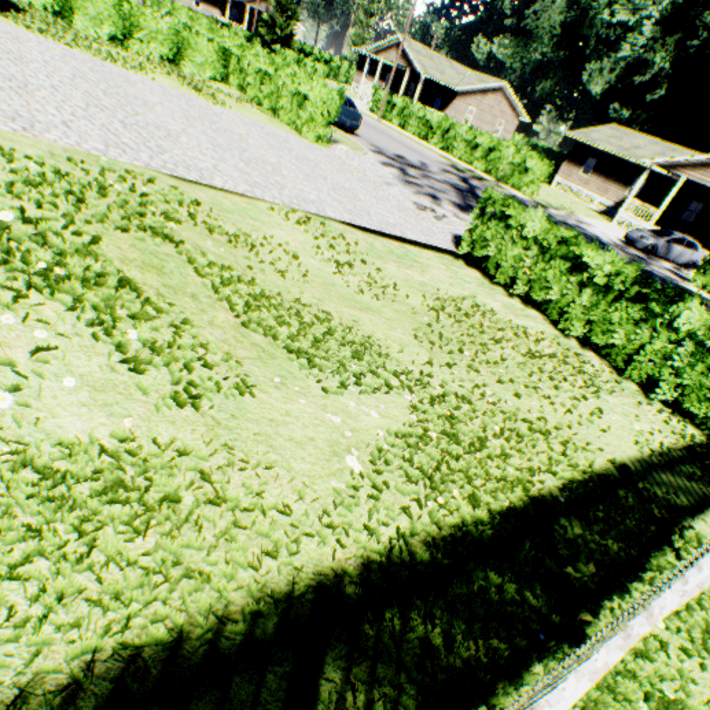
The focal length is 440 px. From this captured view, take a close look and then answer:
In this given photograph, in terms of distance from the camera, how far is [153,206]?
5284mm

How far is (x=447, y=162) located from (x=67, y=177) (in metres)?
28.2

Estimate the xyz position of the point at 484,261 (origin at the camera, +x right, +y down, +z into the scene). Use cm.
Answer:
(339, -241, 1157)

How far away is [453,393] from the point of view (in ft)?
17.6

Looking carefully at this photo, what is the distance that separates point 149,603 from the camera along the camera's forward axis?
203 cm

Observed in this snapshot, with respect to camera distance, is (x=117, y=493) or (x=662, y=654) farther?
(x=662, y=654)

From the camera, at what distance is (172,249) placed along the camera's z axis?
4566 mm

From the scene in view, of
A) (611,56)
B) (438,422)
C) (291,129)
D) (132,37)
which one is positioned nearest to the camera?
(438,422)

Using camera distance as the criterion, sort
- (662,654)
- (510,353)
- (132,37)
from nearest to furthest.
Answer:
(662,654) → (510,353) → (132,37)

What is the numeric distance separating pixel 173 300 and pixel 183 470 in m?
1.82

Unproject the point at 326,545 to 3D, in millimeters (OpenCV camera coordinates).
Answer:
(-179, 1218, 2736)

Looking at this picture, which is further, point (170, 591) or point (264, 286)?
point (264, 286)

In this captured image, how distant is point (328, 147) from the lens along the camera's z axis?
62.4ft

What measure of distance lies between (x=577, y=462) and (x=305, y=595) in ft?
14.2

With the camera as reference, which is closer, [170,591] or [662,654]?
[170,591]

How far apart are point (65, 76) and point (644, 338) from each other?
13.6m

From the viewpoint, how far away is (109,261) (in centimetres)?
375

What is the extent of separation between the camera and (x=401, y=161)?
23.4 metres

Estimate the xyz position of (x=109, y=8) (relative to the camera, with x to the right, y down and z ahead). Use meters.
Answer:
(-10.83, -15.22, 20.40)

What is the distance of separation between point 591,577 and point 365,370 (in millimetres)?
2853

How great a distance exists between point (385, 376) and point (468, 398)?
1.14 metres

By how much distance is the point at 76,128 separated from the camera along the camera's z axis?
7522 mm

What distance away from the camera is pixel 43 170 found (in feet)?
16.4
